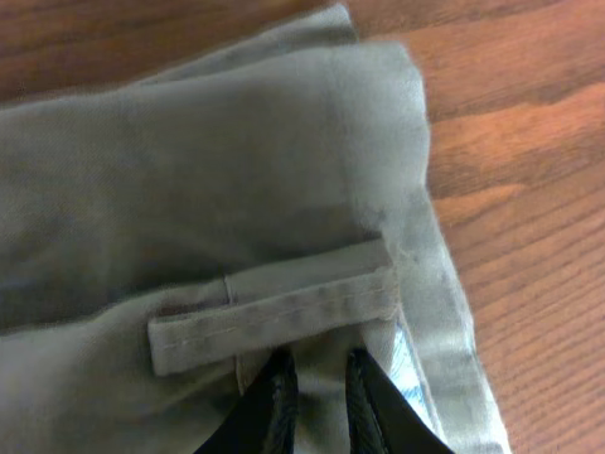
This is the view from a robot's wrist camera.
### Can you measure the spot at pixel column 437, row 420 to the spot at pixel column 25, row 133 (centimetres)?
~11.5 cm

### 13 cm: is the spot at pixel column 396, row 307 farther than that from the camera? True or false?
false

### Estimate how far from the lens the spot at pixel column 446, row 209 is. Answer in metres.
~0.108 m

